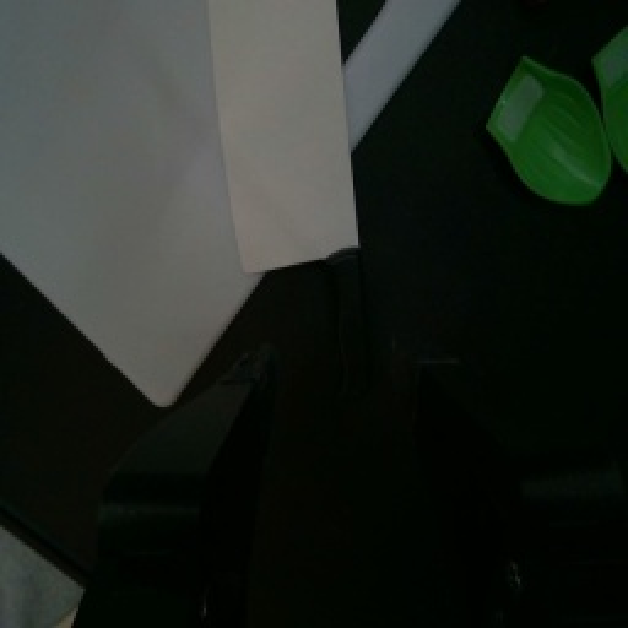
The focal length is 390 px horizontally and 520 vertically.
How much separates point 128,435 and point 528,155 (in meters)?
0.207

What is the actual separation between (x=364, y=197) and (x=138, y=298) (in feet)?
0.350

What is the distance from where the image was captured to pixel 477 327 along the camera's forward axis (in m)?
0.174

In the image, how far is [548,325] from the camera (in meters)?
0.175

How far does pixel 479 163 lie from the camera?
0.523ft

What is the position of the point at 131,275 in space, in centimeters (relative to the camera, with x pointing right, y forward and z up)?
(-8.3, 17.3, 1.2)

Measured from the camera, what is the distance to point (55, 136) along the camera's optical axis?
161mm

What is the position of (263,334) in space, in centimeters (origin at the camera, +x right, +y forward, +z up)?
(-2.4, 17.7, -0.8)

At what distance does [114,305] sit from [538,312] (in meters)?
0.193

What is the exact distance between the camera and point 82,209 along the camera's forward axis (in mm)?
167

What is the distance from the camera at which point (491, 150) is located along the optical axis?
0.158 meters

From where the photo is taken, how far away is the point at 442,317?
173 millimetres

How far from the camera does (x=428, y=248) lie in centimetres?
16.7

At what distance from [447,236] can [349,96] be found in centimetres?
6.0

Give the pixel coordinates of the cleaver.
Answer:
(285, 136)
